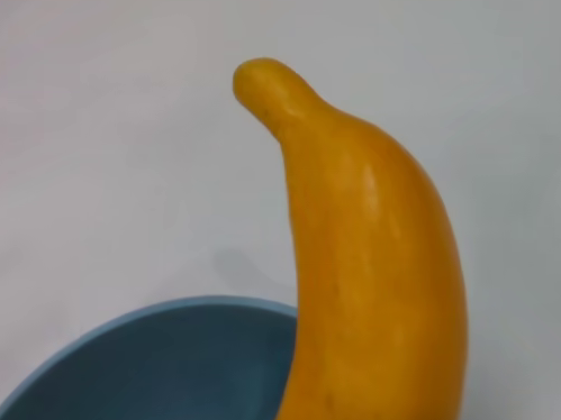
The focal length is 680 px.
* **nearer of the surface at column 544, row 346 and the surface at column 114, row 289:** surface at column 544, row 346
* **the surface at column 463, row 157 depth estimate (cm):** 31
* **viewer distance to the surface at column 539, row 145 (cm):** 30
